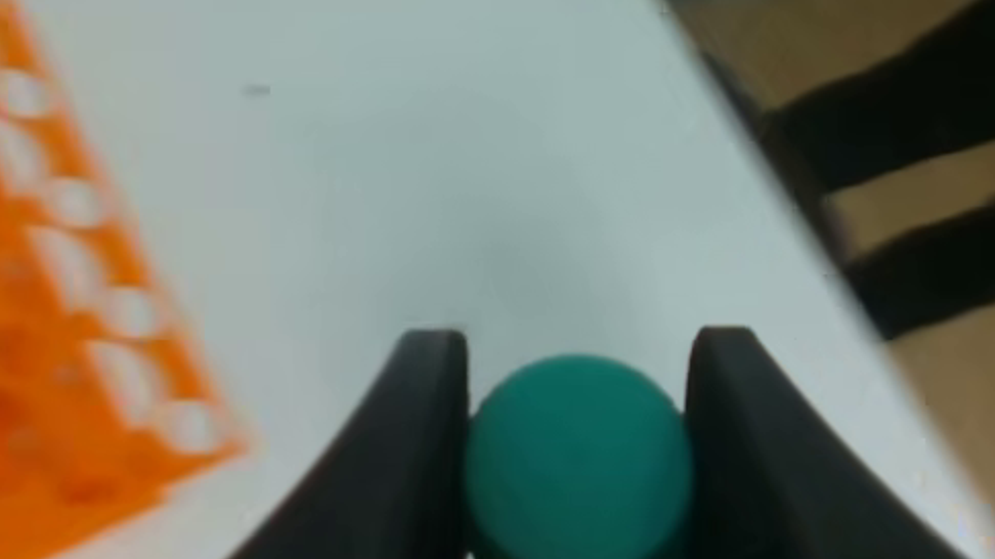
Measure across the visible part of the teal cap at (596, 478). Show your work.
Physical span ≈ 2.0 cm
Edges: (465, 478), (690, 478)
Apparent span = 690 − 465 = 225 px
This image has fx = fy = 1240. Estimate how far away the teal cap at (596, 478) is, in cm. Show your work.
Depth = focal length × physical span ÷ apparent span = 1240 × 2.0 ÷ 225 = 11.0 cm
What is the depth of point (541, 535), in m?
0.104
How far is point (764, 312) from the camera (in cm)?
68.3
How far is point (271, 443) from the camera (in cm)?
42.9
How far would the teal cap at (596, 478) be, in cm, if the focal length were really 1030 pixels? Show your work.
Depth = focal length × physical span ÷ apparent span = 1030 × 2.0 ÷ 225 = 9.2 cm
